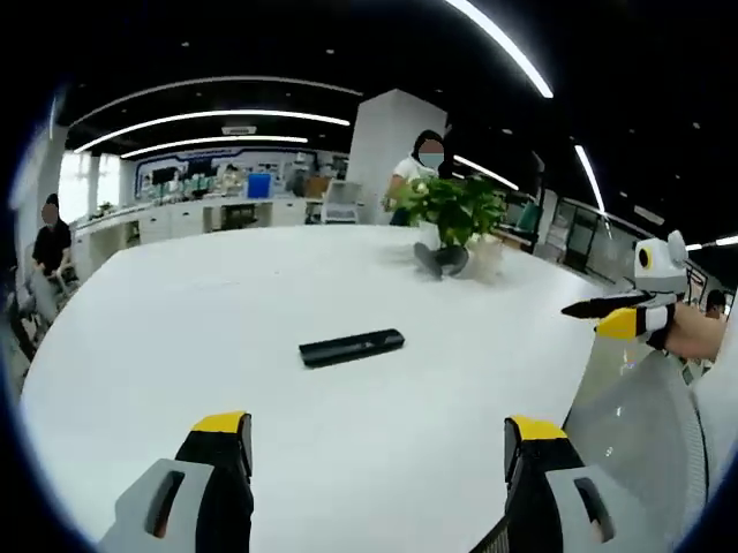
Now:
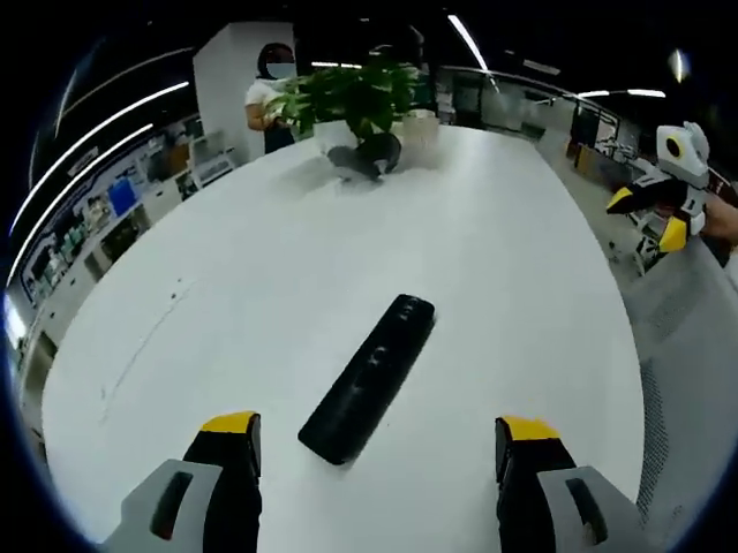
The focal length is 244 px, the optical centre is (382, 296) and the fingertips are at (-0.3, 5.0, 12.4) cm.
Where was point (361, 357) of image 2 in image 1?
[352, 339]
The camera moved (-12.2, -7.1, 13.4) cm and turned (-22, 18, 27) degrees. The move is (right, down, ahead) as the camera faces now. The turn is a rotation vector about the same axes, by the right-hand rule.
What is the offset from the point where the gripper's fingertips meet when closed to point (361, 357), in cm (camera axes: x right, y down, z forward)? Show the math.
Same point in image 1: (352, 339)
Lens distortion: small
Corrected for the turn = (352, 339) rotated by (22, -18, -27) degrees = (273, 276)
Shift in x = 273 - 361 = -88 px
Pixels from centre = 273 - 382 = -109 px
Depth = (focal length * move right - pixels from centre * move ahead) / shift = (244 * (-12.2) - (-109) * 13.4) / (-88) = (-2976.8 - (-1460.6)) / (-88) = -1516.2 / (-88) = 17.2 cm
Right of the camera ~ -1.5 cm
Down from the camera ~ 4.5 cm
Offset = (right, down, depth) - fingertips = (-1.5, 4.5, 17.2) - (-0.3, 5.0, 12.4) = (-1.2, -0.5, 4.8) cm
Between the fingers? no
